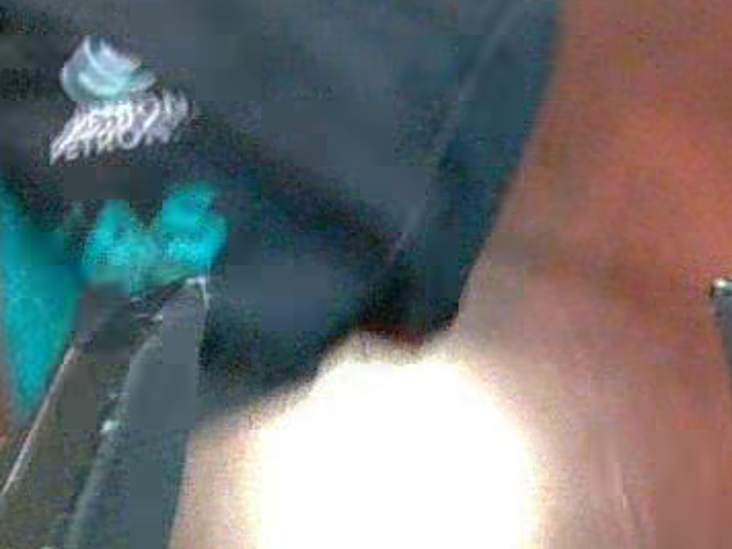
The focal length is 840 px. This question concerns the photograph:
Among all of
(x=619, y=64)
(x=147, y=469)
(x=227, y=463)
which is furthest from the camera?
(x=619, y=64)

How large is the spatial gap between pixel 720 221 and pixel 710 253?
0.040 ft

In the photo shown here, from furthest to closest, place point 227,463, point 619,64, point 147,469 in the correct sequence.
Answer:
1. point 619,64
2. point 227,463
3. point 147,469

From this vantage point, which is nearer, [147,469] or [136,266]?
[147,469]

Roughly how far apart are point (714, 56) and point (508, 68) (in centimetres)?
7.3

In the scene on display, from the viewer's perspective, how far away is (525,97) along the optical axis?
242mm

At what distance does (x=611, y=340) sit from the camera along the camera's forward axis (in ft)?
0.665

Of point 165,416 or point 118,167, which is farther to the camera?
point 118,167

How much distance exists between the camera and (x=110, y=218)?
19.9cm

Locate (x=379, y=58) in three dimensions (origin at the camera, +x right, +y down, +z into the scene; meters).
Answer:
(0.004, -0.059, 0.223)

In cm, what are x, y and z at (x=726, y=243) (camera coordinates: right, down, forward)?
(9.6, -0.8, 22.0)

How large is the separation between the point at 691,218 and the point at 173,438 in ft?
0.568

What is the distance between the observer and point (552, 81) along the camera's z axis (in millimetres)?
251

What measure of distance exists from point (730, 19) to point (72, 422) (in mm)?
260

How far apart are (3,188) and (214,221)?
61 mm

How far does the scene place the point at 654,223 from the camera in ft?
0.729

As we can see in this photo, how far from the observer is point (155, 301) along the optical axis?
10.1 centimetres

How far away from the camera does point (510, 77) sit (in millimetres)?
239

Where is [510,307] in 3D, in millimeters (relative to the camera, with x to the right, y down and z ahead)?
(36, 8, 208)

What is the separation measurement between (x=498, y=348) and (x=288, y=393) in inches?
2.00

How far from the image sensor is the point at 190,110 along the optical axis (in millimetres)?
203

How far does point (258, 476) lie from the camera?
18.5 centimetres
